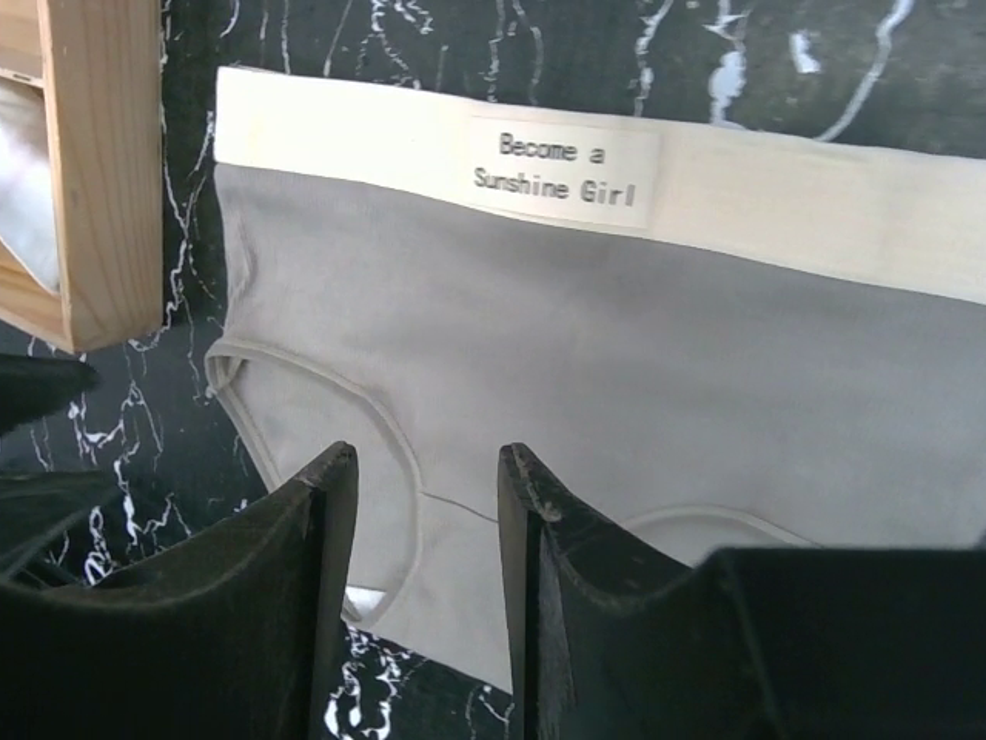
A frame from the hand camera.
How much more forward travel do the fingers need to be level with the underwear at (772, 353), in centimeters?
5.4 centimeters
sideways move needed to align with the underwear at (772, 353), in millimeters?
106 millimeters to the right
